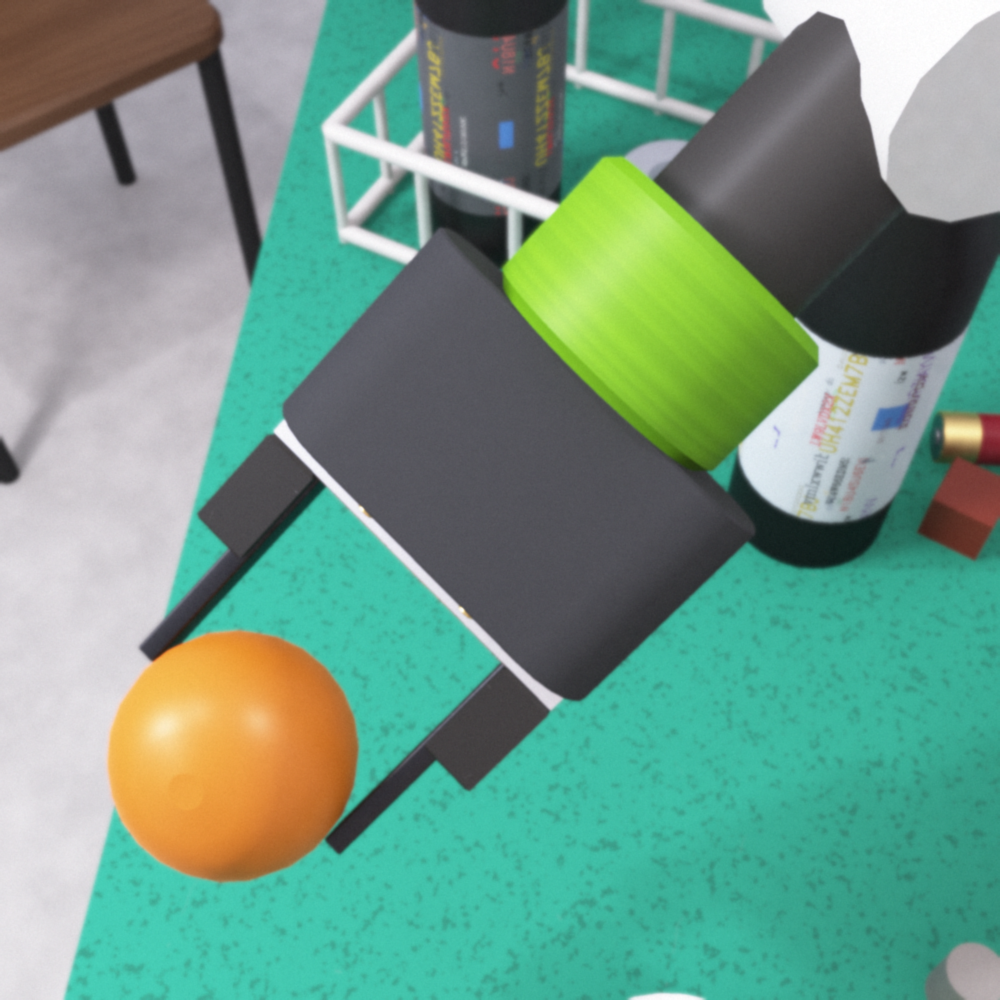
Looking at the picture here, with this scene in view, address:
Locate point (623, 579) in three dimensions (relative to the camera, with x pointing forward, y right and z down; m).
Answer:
(0.289, 0.028, 0.018)

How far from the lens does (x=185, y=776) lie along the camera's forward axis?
0.985 ft

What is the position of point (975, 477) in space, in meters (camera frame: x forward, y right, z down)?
(0.594, 0.223, -0.011)

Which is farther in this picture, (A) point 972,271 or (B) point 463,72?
(B) point 463,72

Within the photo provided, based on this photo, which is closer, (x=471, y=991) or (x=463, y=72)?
(x=471, y=991)

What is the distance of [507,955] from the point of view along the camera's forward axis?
0.50m

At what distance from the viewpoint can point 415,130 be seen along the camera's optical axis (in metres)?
0.79

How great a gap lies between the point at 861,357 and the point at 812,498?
93 mm

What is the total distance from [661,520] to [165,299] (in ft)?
5.03

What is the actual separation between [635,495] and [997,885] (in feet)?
1.07

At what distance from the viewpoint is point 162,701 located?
30.7cm

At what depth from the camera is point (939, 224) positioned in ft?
1.43

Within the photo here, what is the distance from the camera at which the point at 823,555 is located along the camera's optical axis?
591 millimetres

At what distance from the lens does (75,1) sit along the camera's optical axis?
132.7cm

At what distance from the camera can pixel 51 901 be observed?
4.090 ft

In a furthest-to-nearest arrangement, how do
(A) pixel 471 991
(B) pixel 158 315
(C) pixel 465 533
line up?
(B) pixel 158 315 → (A) pixel 471 991 → (C) pixel 465 533

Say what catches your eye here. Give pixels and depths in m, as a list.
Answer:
- block (963, 509): 0.584 m

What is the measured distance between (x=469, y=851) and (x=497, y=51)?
366mm
